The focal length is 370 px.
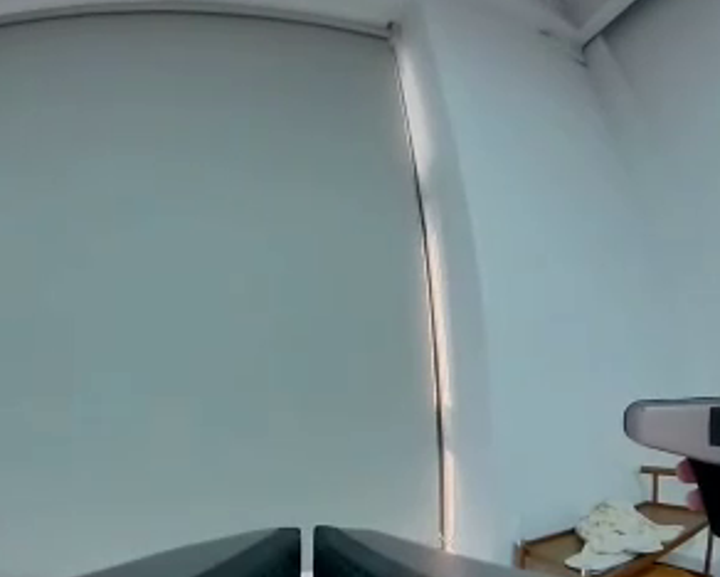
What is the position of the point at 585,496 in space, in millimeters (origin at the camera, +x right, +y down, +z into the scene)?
(847, 722, 1141)

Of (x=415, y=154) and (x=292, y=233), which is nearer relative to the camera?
(x=292, y=233)

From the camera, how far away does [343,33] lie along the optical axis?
5.301 feet

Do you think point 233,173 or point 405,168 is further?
point 405,168

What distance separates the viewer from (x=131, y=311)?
103.7 centimetres

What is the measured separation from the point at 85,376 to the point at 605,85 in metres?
2.82

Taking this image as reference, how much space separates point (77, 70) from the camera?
3.805 feet

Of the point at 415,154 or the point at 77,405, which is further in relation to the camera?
the point at 415,154

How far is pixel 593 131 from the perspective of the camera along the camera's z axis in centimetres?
174.3

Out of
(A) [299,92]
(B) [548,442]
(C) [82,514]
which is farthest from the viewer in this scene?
(A) [299,92]

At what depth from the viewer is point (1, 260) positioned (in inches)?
36.17

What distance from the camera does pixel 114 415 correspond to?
3.085 feet

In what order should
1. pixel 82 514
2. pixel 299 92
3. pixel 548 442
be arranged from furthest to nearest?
pixel 299 92 → pixel 548 442 → pixel 82 514

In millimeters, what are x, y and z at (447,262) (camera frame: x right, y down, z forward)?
(309, -94, 1328)

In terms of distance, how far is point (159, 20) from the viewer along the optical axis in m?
1.33

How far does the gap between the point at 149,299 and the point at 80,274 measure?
25.1cm

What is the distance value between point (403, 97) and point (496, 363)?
47.33 inches

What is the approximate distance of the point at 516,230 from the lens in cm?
131.1

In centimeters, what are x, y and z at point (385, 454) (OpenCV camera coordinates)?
(9.9, 56.8, 119.9)

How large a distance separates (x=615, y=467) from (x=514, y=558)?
0.60 m

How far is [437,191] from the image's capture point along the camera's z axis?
1.40 m

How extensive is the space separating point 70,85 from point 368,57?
4.119ft

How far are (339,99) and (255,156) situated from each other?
0.46m
